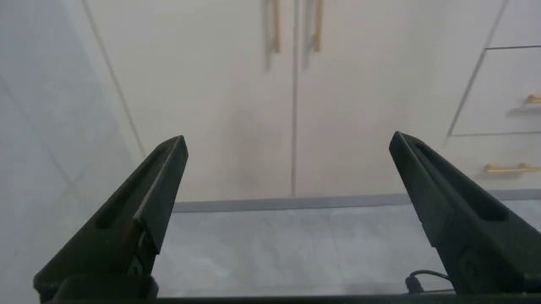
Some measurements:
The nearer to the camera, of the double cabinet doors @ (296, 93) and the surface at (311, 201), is the double cabinet doors @ (296, 93).
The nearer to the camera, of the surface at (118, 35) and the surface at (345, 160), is the surface at (118, 35).
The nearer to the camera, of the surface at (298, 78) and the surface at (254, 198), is the surface at (298, 78).
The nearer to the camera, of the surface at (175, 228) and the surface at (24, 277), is the surface at (24, 277).
